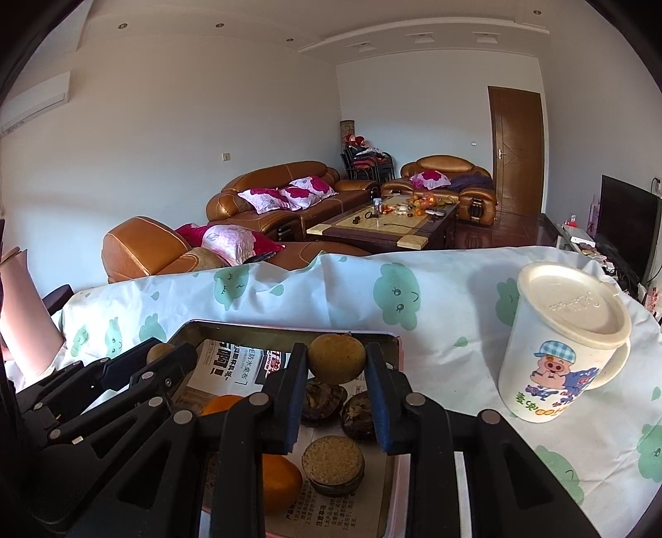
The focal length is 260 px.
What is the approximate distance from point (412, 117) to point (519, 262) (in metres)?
4.257

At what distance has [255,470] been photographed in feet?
0.158

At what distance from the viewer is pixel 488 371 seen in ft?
0.602

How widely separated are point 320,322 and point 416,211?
5.687 ft

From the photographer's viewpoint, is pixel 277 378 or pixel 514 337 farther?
pixel 514 337

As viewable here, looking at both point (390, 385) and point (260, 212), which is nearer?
point (390, 385)

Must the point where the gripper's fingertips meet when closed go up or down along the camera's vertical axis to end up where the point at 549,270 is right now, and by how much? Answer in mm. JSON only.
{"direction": "up", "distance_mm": 48}

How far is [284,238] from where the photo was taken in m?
2.109

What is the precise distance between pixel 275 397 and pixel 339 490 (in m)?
0.084

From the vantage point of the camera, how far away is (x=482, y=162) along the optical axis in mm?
3142

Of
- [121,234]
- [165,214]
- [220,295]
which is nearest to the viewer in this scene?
[220,295]

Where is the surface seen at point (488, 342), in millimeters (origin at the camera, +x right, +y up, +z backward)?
(143, -53, -200)

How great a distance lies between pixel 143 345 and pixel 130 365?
0.060 feet

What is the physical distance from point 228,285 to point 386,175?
13.374ft

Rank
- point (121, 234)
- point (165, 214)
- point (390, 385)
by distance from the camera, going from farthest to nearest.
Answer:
point (165, 214), point (121, 234), point (390, 385)

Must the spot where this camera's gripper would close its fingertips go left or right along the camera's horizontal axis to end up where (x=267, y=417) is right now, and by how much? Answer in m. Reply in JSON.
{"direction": "left", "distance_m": 0.022}

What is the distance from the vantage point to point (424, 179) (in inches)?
119.93

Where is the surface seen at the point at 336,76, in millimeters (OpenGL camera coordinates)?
(57, 3820, -3506)

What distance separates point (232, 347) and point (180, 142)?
2.665 m

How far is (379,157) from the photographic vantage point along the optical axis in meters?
3.638

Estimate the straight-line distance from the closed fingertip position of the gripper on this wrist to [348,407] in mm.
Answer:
51

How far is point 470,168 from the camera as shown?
3.001 m

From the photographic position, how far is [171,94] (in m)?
1.605

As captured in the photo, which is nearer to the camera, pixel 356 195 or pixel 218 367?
pixel 218 367

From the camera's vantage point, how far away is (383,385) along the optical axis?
0.086 meters

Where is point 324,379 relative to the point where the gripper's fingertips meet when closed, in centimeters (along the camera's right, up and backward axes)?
(-0.5, -0.6, 2.0)

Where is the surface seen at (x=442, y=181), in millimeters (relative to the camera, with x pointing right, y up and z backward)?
(1428, 1361, -2931)
